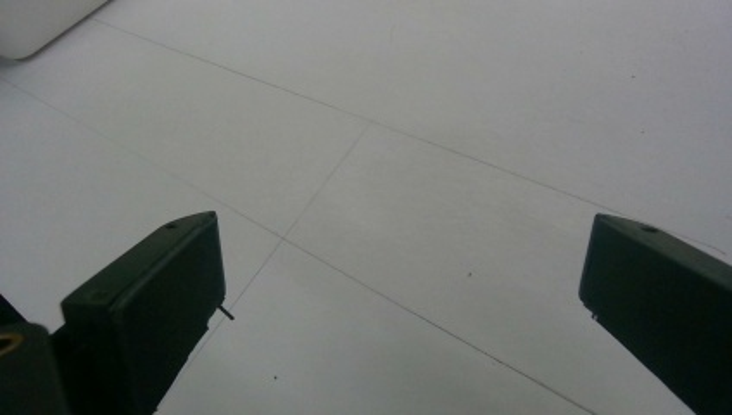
The distance separating the spot at column 57, row 51 and the bare mat at pixel column 432, row 130 is roughly 349mm.
Between the bin at pixel column 35, row 26 and the spot at column 214, row 37, the distance is 162mm.
From the camera's viewpoint, the farther of the spot at column 194, row 229 and the bin at pixel column 35, row 26 is the bin at pixel column 35, row 26.
A straight line from the spot at column 624, row 158 to the spot at column 477, row 26 would be 138mm long.
The estimated distance from the spot at column 194, row 229 to the spot at column 289, row 370 is 117mm.
The depth of the spot at column 624, row 158 is 201mm.
The distance from the camera to the bare mat at pixel column 432, row 130 is 230mm.
